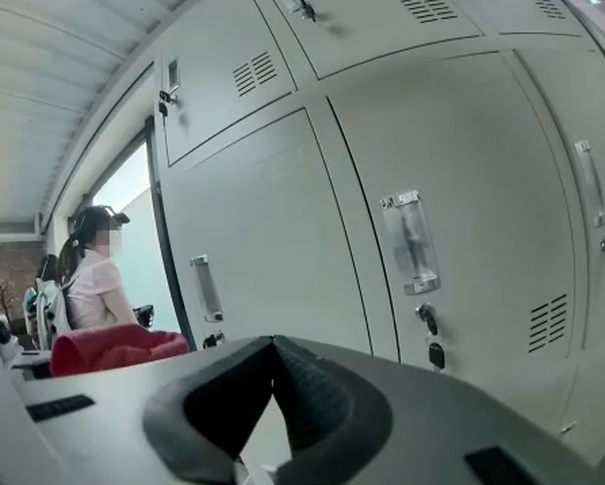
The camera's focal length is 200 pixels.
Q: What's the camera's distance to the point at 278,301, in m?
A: Roughly 0.262 metres from the viewpoint.
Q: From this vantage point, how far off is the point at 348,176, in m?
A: It's roughly 0.230 metres from the lens.
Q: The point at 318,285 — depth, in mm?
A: Around 246 millimetres.
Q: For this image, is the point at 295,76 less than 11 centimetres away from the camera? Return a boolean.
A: false
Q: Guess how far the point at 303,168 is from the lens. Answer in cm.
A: I'd estimate 24.4 centimetres.
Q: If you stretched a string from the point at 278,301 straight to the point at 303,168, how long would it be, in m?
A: Estimated: 0.173 metres.
